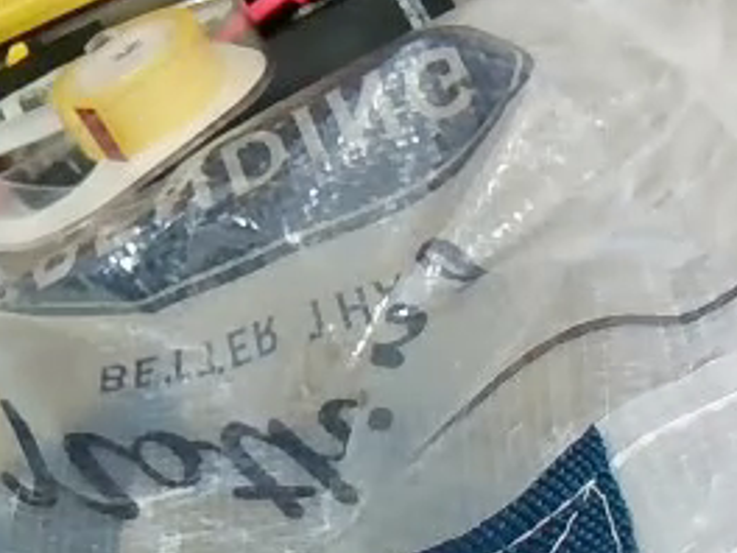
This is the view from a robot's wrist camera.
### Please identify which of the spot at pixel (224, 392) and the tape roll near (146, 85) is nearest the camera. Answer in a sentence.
The spot at pixel (224, 392) and the tape roll near (146, 85) differ in depth, and the closer of them is the spot at pixel (224, 392).

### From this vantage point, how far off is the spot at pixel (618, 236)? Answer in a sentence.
From the lens, the spot at pixel (618, 236) is about 17.8 cm away.

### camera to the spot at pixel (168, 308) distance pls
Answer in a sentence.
The spot at pixel (168, 308) lies at roughly 21.1 cm from the camera.

